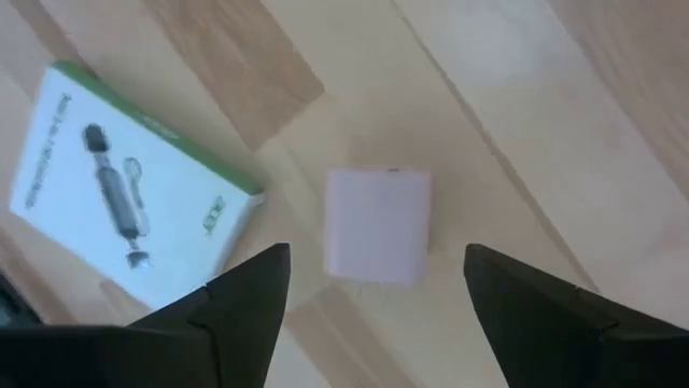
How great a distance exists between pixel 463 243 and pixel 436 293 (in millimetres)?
28

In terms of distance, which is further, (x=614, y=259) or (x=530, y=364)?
(x=614, y=259)

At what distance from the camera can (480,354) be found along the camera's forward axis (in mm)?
166

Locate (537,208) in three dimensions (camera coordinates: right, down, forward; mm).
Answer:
(82, 5, 148)

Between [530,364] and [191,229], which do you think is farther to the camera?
[191,229]

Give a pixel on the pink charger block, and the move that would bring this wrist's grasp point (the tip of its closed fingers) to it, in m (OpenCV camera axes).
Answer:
(377, 225), offset (0.002, -0.007, 0.027)

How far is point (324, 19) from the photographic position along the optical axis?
15.1cm

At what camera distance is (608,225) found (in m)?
0.14

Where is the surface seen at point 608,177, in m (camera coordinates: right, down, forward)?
(0.107, -0.008, 0.140)

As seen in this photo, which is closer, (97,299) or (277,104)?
(277,104)

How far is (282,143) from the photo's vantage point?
166mm

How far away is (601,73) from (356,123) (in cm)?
9.8

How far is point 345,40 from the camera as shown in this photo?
5.93 inches

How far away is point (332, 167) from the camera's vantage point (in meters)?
0.16

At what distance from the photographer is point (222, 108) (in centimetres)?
16.9

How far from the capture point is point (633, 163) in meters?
0.14

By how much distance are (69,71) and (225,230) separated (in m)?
0.11

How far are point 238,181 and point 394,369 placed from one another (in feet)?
0.40
